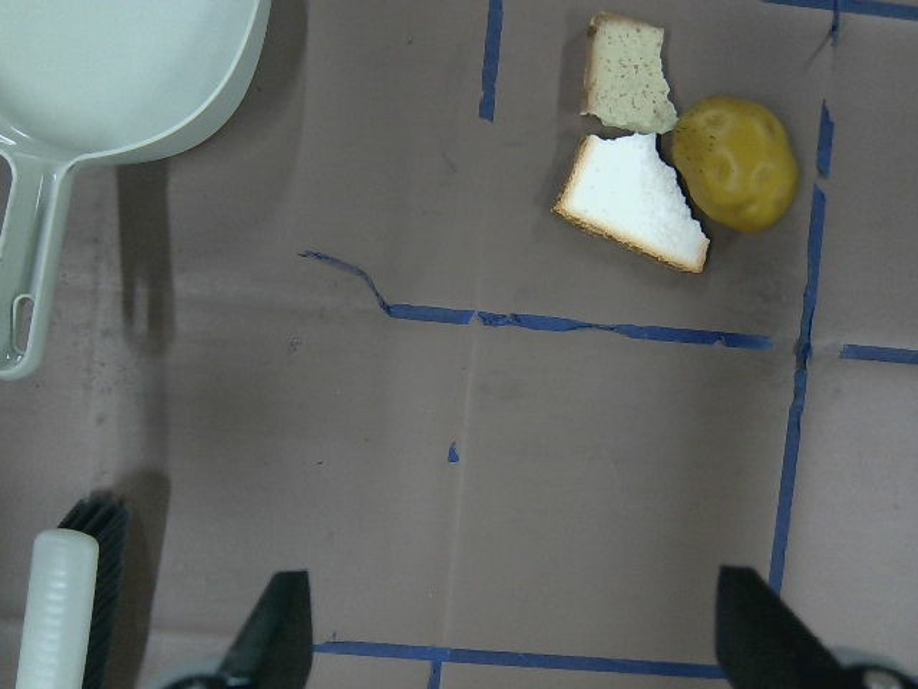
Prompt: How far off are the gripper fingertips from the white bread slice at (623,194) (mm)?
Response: ~339 mm

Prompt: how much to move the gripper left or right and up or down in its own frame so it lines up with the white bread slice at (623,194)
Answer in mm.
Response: right by 94 mm, up by 125 mm

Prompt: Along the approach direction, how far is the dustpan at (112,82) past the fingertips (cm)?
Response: ~30.5 cm

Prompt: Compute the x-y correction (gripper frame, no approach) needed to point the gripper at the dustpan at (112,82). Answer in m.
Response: left by 0.245 m, up by 0.200 m

